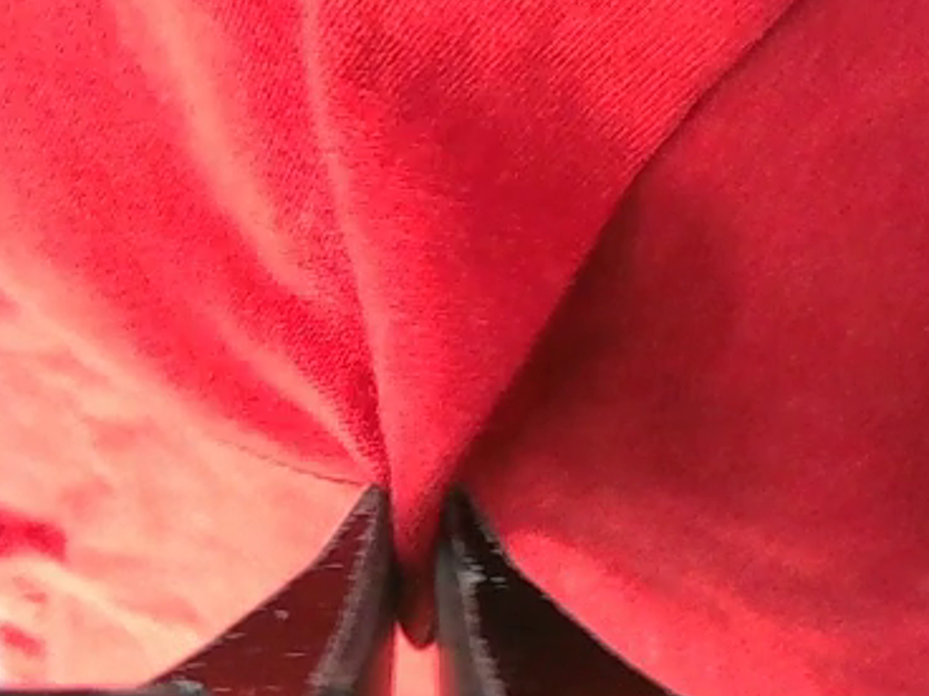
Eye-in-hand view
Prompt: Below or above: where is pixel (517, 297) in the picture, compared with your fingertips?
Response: above

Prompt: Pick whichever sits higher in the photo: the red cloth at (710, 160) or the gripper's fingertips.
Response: the red cloth at (710, 160)

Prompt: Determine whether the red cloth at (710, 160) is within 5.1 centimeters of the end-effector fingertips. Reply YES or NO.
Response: NO

